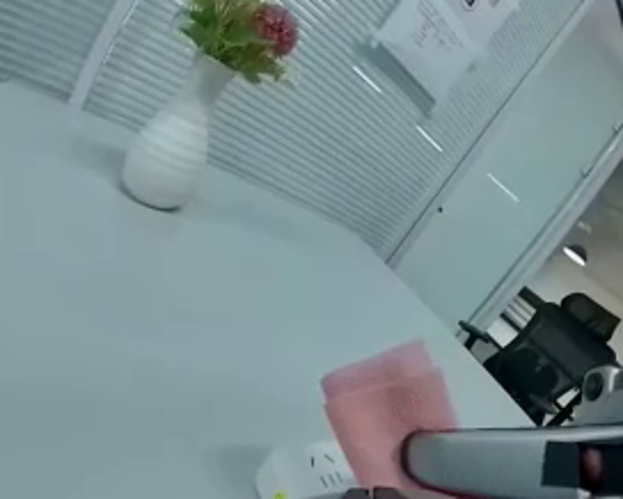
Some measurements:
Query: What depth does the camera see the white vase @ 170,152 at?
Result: about 0.440 m
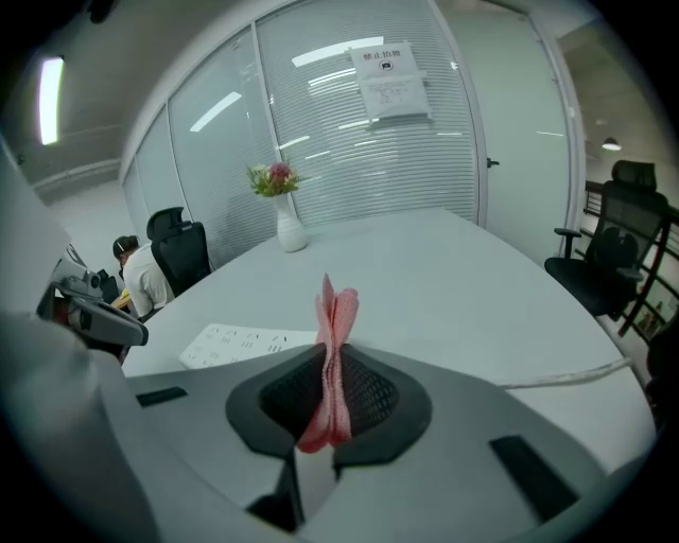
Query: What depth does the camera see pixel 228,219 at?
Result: about 1.122 m
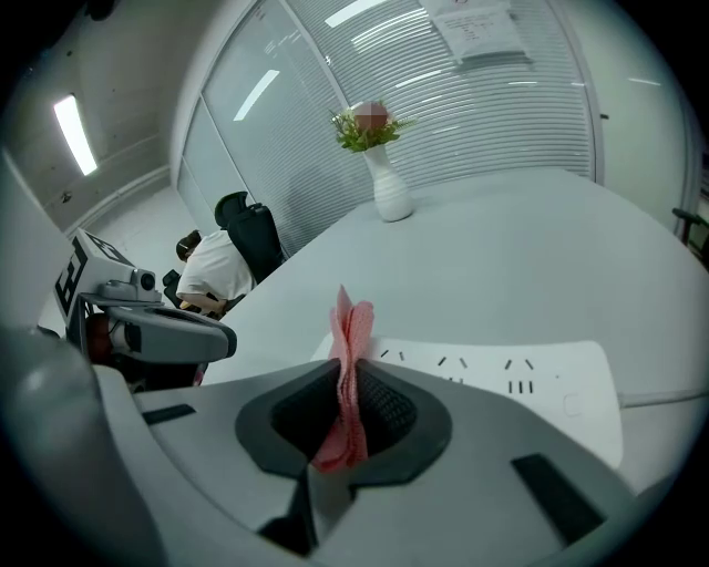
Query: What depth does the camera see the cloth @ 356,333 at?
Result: about 0.103 m
